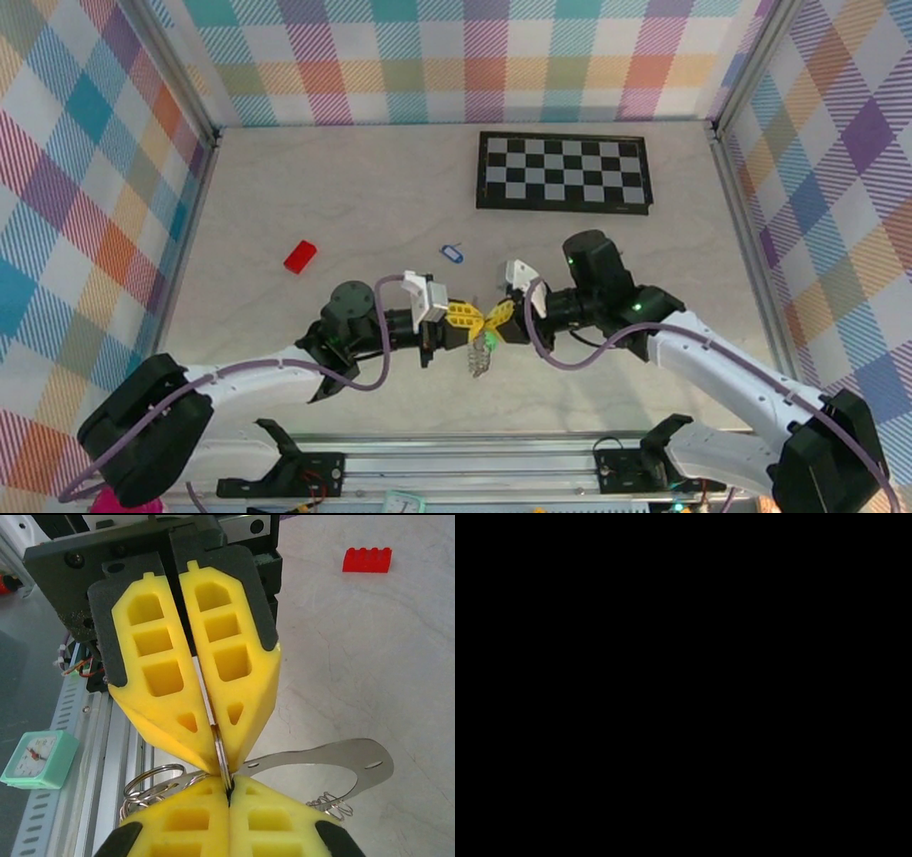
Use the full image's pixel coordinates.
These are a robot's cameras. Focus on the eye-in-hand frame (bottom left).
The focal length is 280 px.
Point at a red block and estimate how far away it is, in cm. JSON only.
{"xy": [366, 559], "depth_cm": 41.3}
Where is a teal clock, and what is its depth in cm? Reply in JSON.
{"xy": [39, 759], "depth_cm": 31.1}
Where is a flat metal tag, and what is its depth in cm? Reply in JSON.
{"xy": [334, 761], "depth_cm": 26.9}
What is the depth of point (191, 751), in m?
0.080
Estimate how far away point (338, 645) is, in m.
0.352
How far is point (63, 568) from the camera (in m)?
0.101
